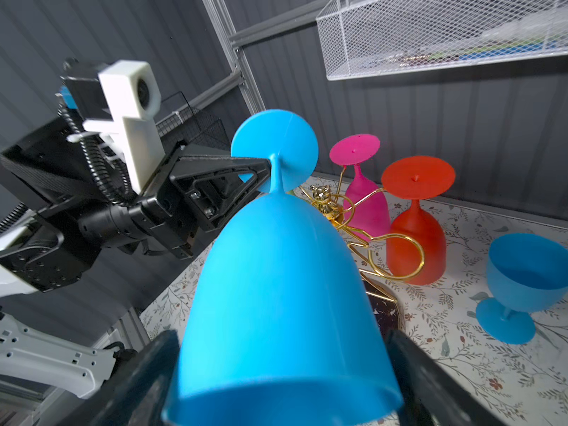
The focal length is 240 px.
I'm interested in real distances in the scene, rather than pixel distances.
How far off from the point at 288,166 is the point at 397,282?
440 mm

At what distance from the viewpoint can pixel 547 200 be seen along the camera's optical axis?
0.503 m

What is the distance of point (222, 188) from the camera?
0.229 metres

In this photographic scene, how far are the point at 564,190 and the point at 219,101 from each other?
35.46 inches

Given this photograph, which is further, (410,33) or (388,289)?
(388,289)

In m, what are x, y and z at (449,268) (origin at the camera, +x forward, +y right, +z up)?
(0.503, 0.345, -0.108)

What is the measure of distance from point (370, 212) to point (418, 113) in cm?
30.9

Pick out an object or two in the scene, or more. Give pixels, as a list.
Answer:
- pink glass (363,210)
- red glass (435,234)

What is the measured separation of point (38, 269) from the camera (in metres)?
0.238

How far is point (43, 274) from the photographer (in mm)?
244

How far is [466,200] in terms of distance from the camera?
0.619 m

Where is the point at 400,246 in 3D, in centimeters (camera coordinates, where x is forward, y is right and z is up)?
(33.8, 16.3, -4.3)

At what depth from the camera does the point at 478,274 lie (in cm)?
47.7

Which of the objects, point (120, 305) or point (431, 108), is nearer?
point (431, 108)

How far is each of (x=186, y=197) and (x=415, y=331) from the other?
0.463 metres

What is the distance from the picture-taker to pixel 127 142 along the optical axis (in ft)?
0.567

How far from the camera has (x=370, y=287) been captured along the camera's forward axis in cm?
51.9

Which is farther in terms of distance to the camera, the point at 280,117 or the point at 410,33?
the point at 410,33
